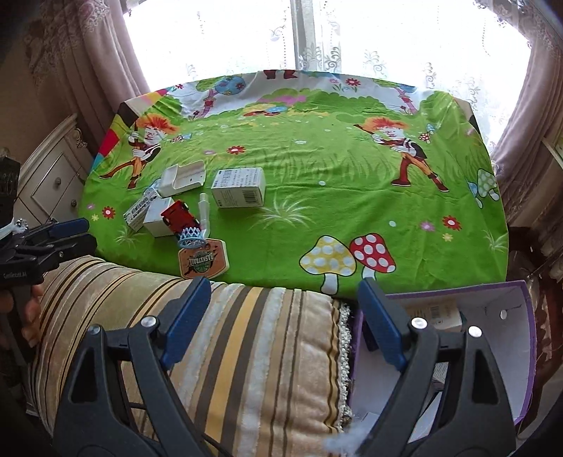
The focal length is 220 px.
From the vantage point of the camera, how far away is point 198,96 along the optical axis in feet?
1.895

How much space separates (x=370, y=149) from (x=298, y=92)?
32.5 cm

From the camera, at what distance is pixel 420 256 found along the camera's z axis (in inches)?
9.14

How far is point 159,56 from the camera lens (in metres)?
0.561

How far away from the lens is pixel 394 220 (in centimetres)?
27.0

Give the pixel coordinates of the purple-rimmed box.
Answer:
(521, 316)

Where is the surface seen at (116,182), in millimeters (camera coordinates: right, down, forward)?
(-368, -78, 365)

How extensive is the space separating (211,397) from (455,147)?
1.732 feet

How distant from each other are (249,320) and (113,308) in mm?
135

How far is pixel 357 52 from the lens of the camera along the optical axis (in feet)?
1.693

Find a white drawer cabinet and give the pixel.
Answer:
(52, 176)

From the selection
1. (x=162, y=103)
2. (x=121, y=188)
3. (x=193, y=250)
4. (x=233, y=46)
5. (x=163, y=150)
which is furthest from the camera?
(x=233, y=46)

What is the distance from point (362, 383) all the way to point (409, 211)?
0.248 m

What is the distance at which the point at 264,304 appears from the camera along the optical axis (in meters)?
0.176

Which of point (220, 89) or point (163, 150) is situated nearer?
point (163, 150)

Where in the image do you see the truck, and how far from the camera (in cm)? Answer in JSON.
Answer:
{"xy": [177, 216], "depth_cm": 25.4}

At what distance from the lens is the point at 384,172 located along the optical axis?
33.4cm

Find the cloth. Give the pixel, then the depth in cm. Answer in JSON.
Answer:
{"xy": [352, 182], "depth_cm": 32.1}

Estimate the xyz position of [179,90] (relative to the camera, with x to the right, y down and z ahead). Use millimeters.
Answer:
(-355, -428, 572)

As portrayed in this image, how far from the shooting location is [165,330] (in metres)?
0.064

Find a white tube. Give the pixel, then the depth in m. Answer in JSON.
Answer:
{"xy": [204, 210], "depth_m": 0.287}

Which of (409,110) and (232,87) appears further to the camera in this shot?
(232,87)
